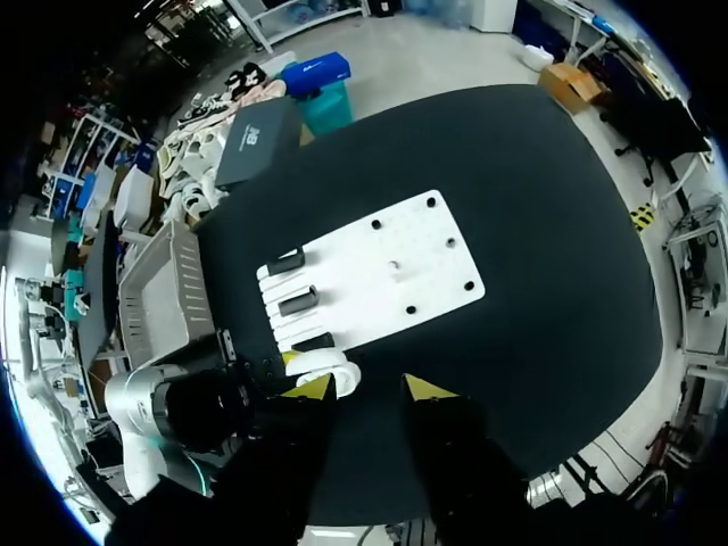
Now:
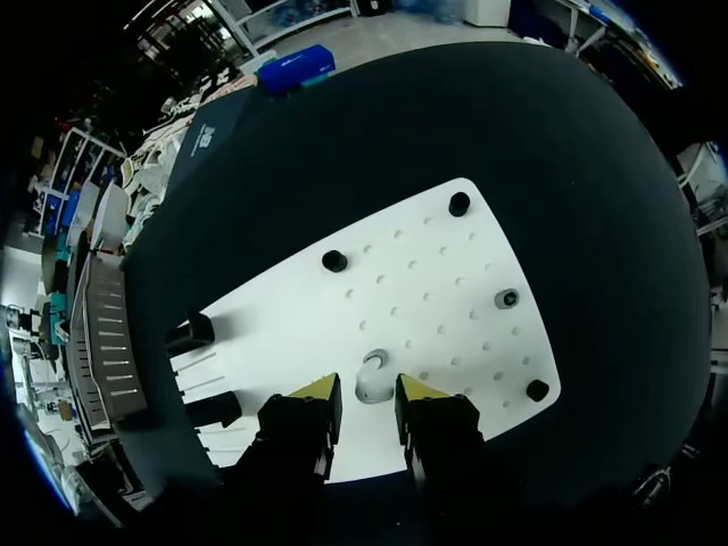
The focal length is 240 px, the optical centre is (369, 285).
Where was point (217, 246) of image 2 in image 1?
[304, 216]
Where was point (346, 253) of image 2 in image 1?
[381, 221]
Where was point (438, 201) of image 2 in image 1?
[421, 201]
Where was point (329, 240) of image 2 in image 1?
[372, 215]
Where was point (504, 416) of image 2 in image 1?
[454, 299]
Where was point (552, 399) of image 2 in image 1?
[479, 295]
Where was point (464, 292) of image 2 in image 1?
[431, 240]
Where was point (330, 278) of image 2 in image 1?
[373, 232]
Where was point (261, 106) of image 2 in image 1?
[296, 113]
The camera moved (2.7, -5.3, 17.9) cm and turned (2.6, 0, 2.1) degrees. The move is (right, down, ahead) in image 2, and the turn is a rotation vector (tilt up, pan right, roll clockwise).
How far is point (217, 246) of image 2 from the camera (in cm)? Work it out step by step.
Same point in image 1: (304, 216)
Lens distortion: too large to triangulate
Depth by eye ≈ 17.7 cm
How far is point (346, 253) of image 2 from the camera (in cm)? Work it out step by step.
Same point in image 1: (381, 221)
Lens distortion: small
With the camera's turn undone = (381, 221) rotated by (-2.6, 0, -2.1) degrees = (379, 232)
Disparity in x = 379 - 346 = 33 px
Pixels from centre = 379 - 369 = 10 px
Depth = (focal length × move right - pixels from centre × move ahead) / disparity = (240 × 2.7 - 10 × 17.9) / 33 = (648 - 179) / 33 = 469 / 33 = 14.2 cm
